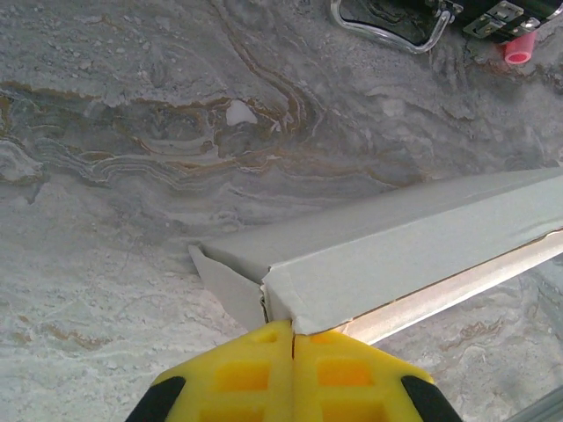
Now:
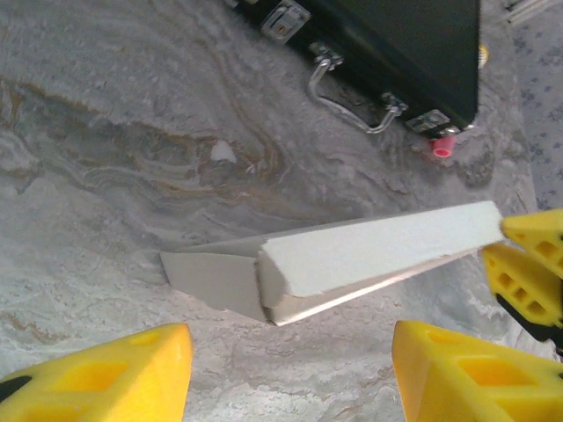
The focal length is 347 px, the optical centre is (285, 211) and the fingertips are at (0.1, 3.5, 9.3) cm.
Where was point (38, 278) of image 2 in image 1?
[68, 286]
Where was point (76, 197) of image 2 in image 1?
[88, 196]
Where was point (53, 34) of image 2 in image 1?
[24, 19]
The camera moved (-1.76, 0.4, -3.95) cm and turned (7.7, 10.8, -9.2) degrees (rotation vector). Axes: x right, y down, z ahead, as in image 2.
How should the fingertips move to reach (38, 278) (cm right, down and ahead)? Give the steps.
Same point in image 1: (68, 286)
Lens distortion: small
Corrected for the turn = (68, 286) rotated by (-7.7, -10.8, 9.2) degrees = (-63, 304)
Shift in x = -63 - 38 = -101 px
Pixels from centre = -63 - 285 = -348 px
Depth = (focal length * move right - pixels from centre * move ahead) / shift = (347 * (-1.76) - (-348) * (-3.95)) / (-101) = (-610.72 - 1374.6) / (-101) = -1985.32 / (-101) = 19.7 cm
Right of the camera ~ -14.3 cm
Down from the camera ~ 3.8 cm
From the fingertips = (right, down, depth) - fingertips = (-14.3, 3.8, 19.7) - (0.1, 3.5, 9.3) = (-14.4, 0.3, 10.4) cm
Is that point where the fingertips would close? no
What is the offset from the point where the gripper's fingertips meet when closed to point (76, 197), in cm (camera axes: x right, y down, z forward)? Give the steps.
Same point in image 1: (88, 196)
Lens distortion: small
Corrected for the turn = (88, 196) rotated by (-7.7, -10.8, 9.2) degrees = (-7, 202)
Shift in x = -7 - 76 = -83 px
Pixels from centre = -7 - 285 = -292 px
Depth = (focal length * move right - pixels from centre * move ahead) / shift = (347 * (-1.76) - (-292) * (-3.95)) / (-83) = (-610.72 - 1153.4) / (-83) = -1764.12 / (-83) = 21.3 cm
Right of the camera ~ -13.1 cm
Down from the camera ~ -0.9 cm
From the fingertips = (right, down, depth) - fingertips = (-13.1, -0.9, 21.3) - (0.1, 3.5, 9.3) = (-13.2, -4.4, 12.0) cm
Is that point where the fingertips would close? no
